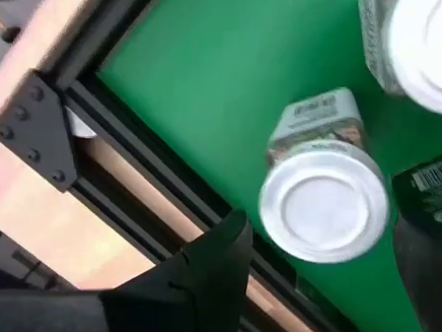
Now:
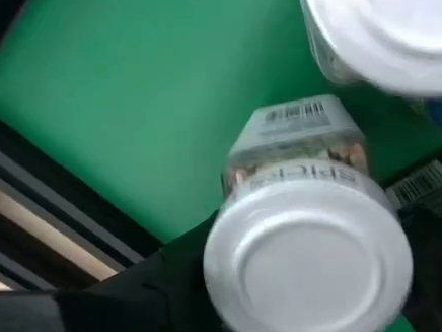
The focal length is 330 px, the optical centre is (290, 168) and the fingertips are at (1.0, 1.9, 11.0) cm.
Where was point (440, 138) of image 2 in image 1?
out of view
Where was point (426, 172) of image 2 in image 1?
out of view
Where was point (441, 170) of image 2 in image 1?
out of view
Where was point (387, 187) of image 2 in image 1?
[412, 173]
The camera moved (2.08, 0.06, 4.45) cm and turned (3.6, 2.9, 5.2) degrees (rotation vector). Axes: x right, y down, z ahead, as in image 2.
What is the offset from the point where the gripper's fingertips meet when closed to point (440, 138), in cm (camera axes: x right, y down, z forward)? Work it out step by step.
Match in image 1: out of view, so can't triangulate
Depth by eye: about 17.2 cm
Right of the camera = (x - centre x) * depth / focal length = (440 - 290) * 17.2 / 330 = 7.8 cm
Down from the camera = (y - centre y) * depth / focal length = (138 - 168) * 17.2 / 330 = -1.6 cm
From the fingertips = (right, down, depth) - fingertips = (7.8, -1.6, 17.2) - (1.0, 1.9, 11.0) = (6.8, -3.5, 6.2) cm
If I closed now, would that point be between the fingertips? no
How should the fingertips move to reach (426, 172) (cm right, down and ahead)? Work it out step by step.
Match in image 1: out of view, so can't triangulate
Depth by eye: about 15.7 cm
Right of the camera = (x - centre x) * depth / focal length = (426 - 290) * 15.7 / 330 = 6.5 cm
Down from the camera = (y - centre y) * depth / focal length = (172 - 168) * 15.7 / 330 = 0.2 cm
From the fingertips = (right, down, depth) - fingertips = (6.5, 0.2, 15.7) - (1.0, 1.9, 11.0) = (5.5, -1.7, 4.7) cm
If I closed now, would that point be between the fingertips? no
